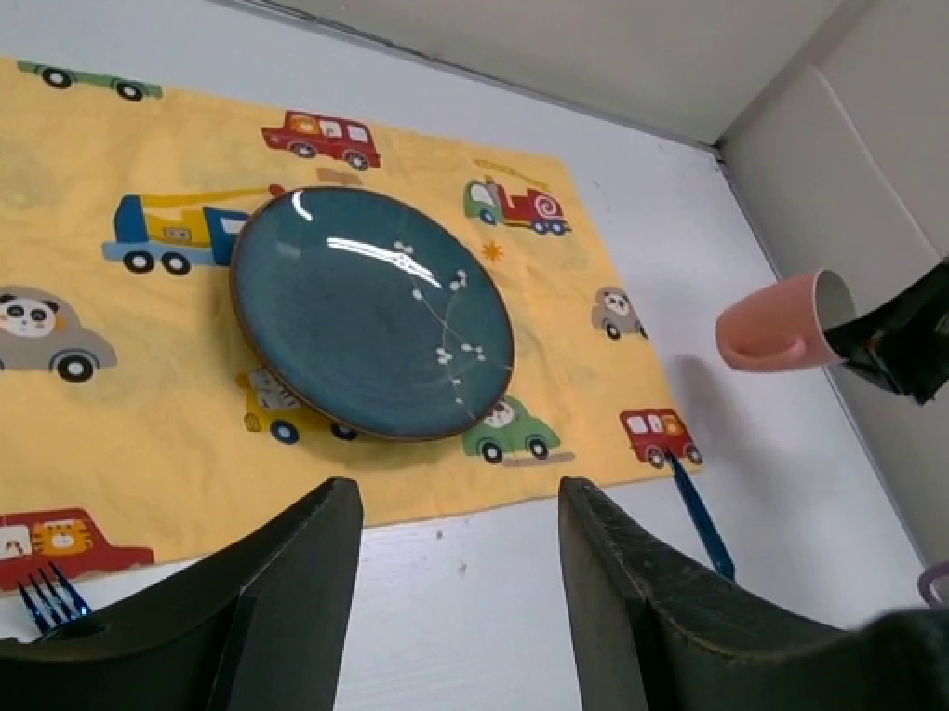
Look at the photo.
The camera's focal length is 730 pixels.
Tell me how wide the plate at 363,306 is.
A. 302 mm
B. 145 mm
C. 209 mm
C
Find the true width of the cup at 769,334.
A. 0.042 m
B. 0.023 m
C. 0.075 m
C
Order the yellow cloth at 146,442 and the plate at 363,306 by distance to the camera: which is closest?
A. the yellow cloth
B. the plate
A
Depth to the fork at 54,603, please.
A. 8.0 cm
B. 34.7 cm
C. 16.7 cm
B
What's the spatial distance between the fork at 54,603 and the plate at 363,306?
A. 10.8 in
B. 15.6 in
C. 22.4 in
A
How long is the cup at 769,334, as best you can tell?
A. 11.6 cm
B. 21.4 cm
A
